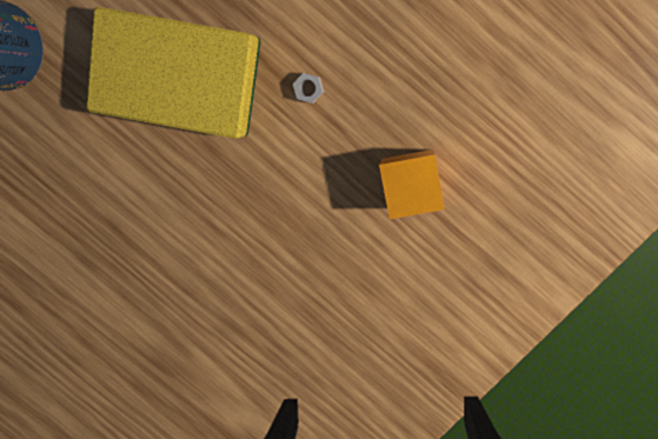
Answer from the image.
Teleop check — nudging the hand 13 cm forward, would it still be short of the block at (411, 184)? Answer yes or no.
Yes.
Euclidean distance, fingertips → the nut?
The nut is 33.2 cm away.
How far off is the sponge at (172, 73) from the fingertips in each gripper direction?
Move 14.6 cm left, 9.0 cm up and 30.6 cm forward.
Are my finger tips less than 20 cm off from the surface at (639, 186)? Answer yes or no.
No.
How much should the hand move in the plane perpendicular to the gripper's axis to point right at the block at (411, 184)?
Shift 2.3 cm right and 1.4 cm up.
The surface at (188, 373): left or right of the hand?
Left for the surface at (188, 373).
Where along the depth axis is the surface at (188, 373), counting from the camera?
About 49.0 cm.
